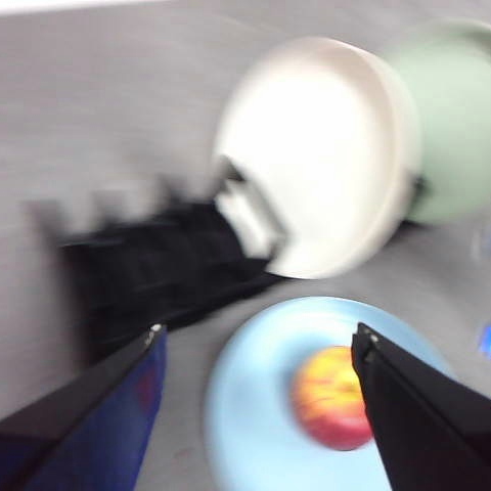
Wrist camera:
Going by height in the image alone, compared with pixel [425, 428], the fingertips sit higher.
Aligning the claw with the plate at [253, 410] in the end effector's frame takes 6 millimeters to the left and 179 millimeters down.
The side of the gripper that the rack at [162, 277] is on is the left.
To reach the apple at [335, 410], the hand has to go right.
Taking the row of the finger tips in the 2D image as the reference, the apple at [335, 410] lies below it.
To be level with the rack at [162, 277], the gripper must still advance 259 millimeters.
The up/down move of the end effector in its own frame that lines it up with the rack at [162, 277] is 98 millimeters down.
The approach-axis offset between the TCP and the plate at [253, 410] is 184 millimeters.
